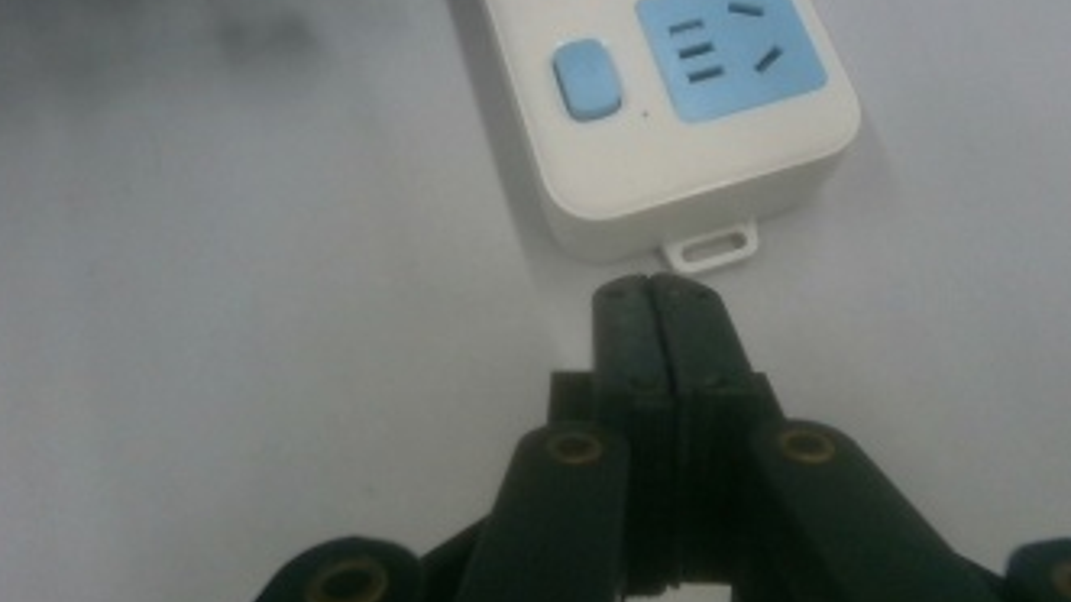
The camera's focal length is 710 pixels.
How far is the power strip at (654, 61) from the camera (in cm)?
16.2
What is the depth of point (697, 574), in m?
0.080
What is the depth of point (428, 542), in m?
0.155
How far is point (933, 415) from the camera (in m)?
0.162
